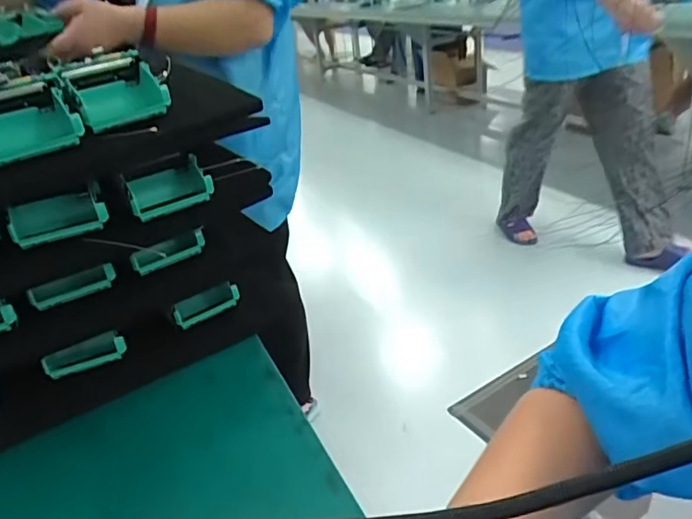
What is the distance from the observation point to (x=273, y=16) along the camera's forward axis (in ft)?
3.175

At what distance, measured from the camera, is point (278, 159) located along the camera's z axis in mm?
1247

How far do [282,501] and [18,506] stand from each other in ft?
0.605

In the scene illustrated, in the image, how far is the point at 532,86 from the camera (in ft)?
6.819

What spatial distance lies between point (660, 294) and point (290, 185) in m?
1.047

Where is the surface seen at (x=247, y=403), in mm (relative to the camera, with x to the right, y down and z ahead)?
(-84, 123, 459)

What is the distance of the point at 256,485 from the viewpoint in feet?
1.306

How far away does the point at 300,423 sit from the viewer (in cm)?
43.6

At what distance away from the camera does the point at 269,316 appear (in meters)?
1.317

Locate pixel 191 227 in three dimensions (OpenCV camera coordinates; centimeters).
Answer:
(-14.3, -3.0, 49.7)

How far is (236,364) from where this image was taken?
0.500m

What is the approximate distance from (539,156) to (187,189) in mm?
2033

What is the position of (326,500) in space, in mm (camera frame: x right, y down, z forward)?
(-14, 171, 381)

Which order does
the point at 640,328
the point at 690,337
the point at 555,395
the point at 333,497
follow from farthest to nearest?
1. the point at 333,497
2. the point at 555,395
3. the point at 640,328
4. the point at 690,337

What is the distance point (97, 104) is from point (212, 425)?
287 mm

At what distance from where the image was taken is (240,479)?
400mm

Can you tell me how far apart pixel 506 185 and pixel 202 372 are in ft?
6.945

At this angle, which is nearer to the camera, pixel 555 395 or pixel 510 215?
pixel 555 395

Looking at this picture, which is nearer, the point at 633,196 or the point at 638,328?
the point at 638,328

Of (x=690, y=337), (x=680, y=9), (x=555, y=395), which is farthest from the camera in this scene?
(x=680, y=9)

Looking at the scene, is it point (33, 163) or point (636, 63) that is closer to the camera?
point (33, 163)

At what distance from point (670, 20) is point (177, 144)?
2.597 metres

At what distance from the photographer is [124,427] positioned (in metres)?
0.430
